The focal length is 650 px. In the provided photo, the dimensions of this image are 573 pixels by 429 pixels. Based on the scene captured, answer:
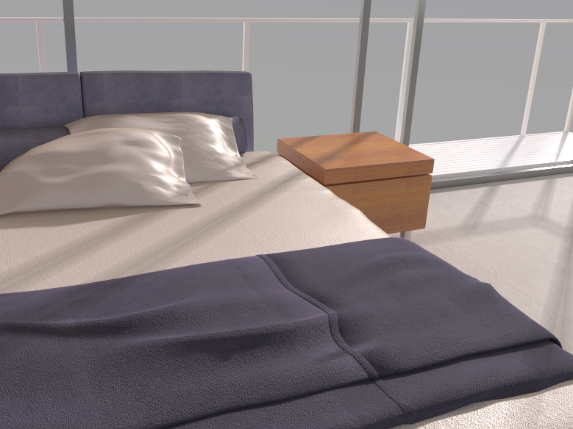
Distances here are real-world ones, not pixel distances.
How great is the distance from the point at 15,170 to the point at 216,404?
147 centimetres

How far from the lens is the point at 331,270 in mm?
2031

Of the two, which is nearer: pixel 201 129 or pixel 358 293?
pixel 358 293

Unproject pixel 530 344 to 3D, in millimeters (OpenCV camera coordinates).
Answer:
(642, 341, 1735)

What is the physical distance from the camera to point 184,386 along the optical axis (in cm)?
145

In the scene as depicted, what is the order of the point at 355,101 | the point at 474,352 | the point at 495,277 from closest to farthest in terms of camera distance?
the point at 474,352, the point at 495,277, the point at 355,101

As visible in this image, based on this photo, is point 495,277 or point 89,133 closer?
point 89,133

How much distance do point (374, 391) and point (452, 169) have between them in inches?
140

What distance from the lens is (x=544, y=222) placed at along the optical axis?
411cm

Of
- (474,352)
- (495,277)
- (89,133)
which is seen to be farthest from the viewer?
(495,277)

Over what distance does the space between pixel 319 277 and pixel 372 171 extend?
1306 mm

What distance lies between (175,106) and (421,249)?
1486 millimetres

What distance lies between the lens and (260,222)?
242 cm

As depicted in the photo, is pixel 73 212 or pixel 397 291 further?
pixel 73 212

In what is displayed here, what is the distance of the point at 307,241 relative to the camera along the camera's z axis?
2.28 meters

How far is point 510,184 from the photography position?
4.78 m

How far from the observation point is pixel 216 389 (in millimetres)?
1446

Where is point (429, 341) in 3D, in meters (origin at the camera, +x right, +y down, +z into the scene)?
(0.36, 0.32, 1.67)

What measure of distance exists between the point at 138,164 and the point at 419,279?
1216 mm

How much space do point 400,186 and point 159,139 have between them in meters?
1.24

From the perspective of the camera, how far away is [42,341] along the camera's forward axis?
1.58 meters

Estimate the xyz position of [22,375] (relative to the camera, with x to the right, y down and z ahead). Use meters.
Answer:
(-0.59, 0.36, 1.46)

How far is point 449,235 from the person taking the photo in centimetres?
385
